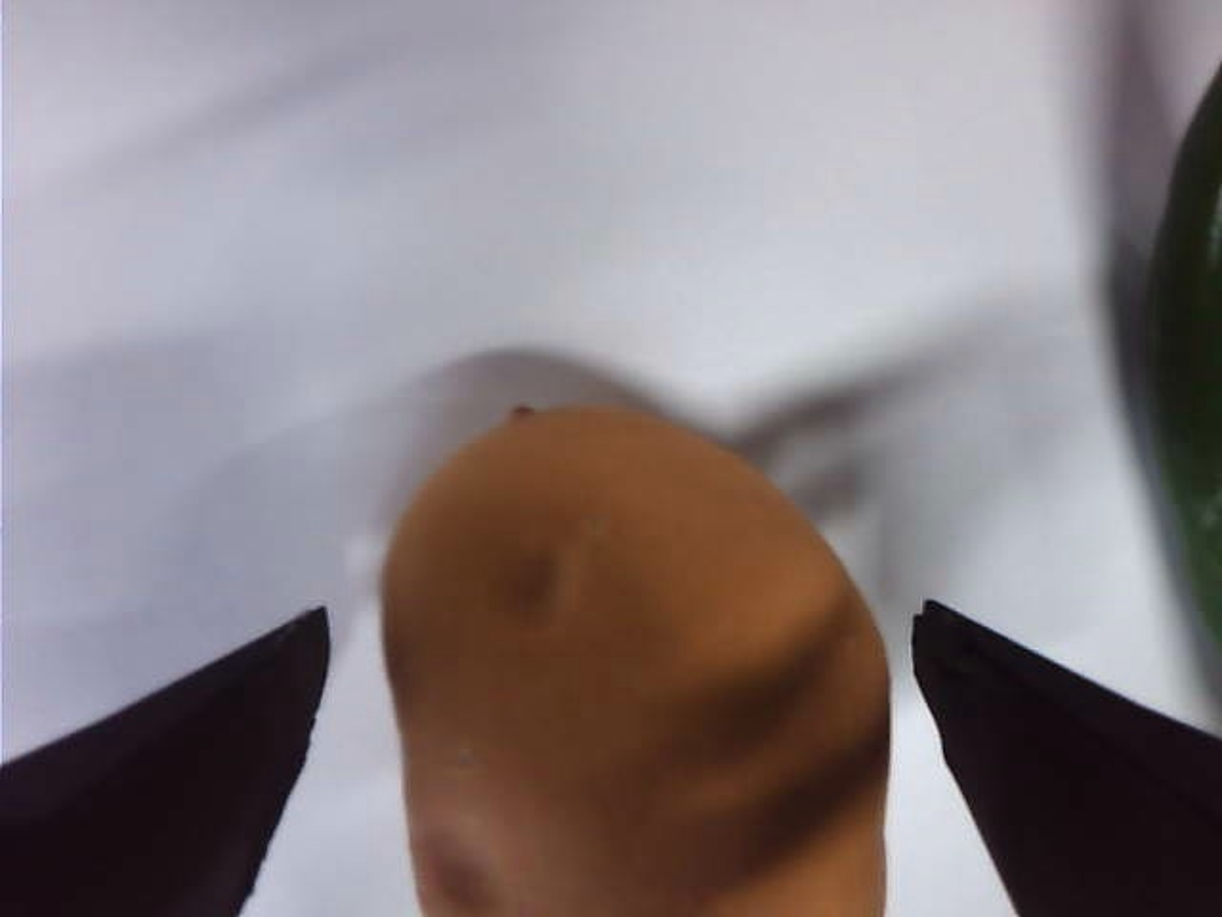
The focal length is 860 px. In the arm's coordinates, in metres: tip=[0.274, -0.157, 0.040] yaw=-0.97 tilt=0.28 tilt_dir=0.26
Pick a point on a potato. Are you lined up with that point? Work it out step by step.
Potato: at (638, 663)
Going straight down, the gripper lands at: (625, 635)
Error right in the image ~ -0.003 m
Error up in the image ~ 0.010 m, ignoring height (the point only appears below the landing spot because of the viewpoint)
Image right, in the arm's axes = (cos(yaw), sin(yaw)) = (cos(-0.97), sin(-0.97)) = (0.565, -0.825)
Image up, in the arm's axes = (-sin(yaw), cos(yaw)) = (0.825, 0.565)
Move = error right * image right + error up * image up = -0.003 * (0.565, -0.825) + 0.010 * (0.825, 0.565) = (0.007, 0.008) m
Target = tip + move = (0.274, -0.157) + (0.007, 0.008) = (0.281, -0.149) m
Distance to move = sqrt(0.007**2 + 0.008**2) = 0.011 m
Lined up (within 0.02 m)? 0.011 < 0.02, so yes
